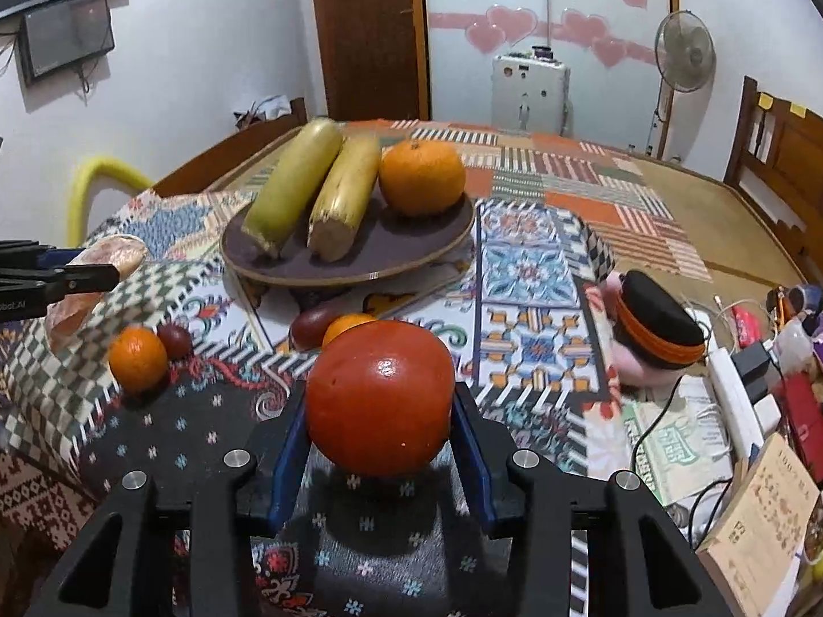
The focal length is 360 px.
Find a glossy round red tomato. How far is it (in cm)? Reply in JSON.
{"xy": [380, 396], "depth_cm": 9.1}
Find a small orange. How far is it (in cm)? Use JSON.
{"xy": [138, 359], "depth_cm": 15.7}
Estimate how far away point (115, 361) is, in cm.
15.4
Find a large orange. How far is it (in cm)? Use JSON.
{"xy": [422, 176], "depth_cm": 23.3}
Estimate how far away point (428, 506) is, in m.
0.123
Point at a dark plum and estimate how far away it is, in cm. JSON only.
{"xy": [175, 340], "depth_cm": 18.5}
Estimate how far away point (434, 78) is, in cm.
174.3
